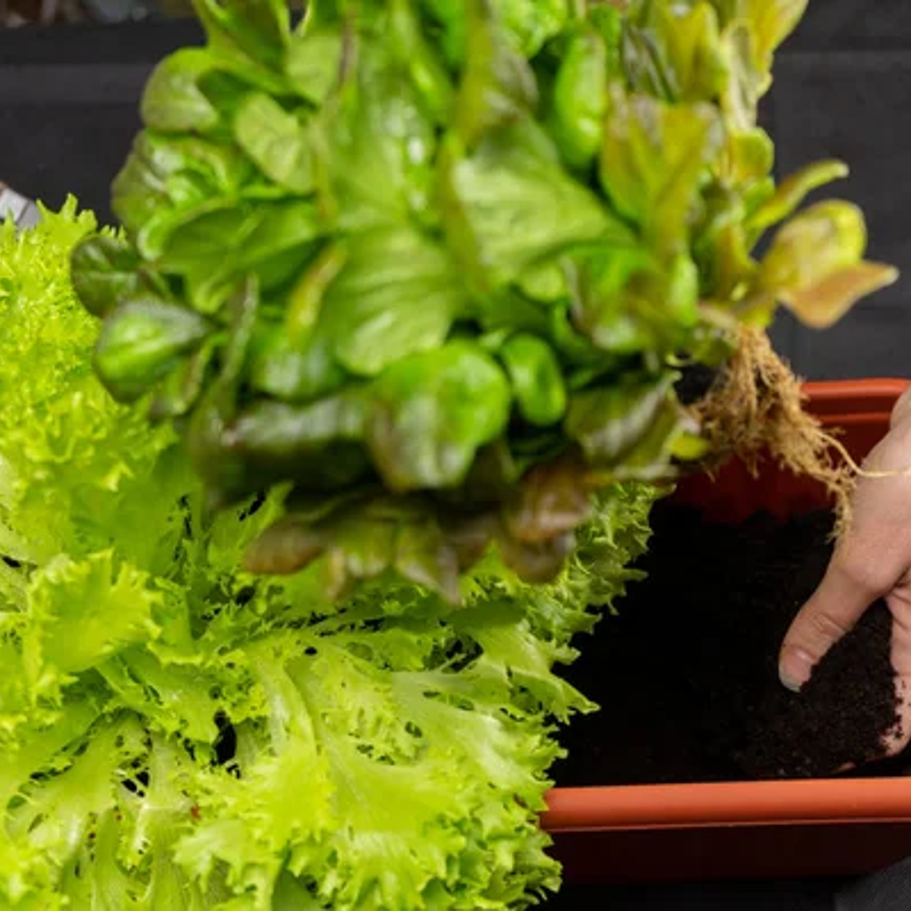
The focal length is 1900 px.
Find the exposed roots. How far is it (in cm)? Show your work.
Position in the image: (773, 424)
Opposite edges: (720, 372), (850, 520)
Size in the image = √((850 - 720)² + (520 - 372)²) = 197 px
Physical size ≈ 7.4 cm
Depth = focal length × physical size / size in the image = 1900 × 7.4 / 197 = 71.4 cm
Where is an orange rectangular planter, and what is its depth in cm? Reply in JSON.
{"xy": [814, 805], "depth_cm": 78.4}
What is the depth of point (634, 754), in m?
0.90
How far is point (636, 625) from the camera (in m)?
0.93
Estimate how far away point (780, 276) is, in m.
0.59
